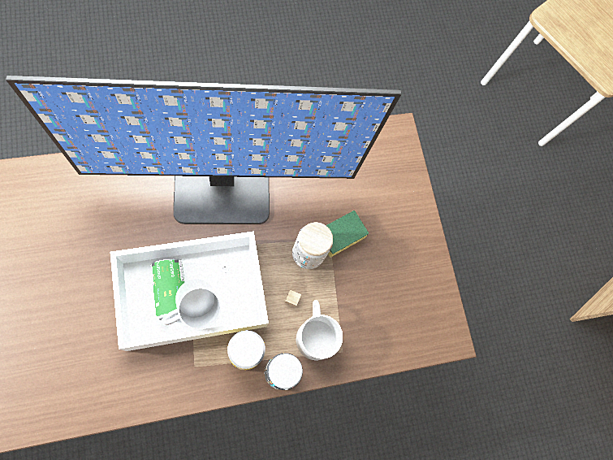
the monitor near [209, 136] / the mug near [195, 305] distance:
35.9 cm
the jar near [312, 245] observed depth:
109.0 cm
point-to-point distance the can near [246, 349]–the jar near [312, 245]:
24.7 cm
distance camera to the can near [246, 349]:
104.4 cm
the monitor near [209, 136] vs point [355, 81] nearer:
The monitor near [209, 136]
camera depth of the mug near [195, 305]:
109.8 cm
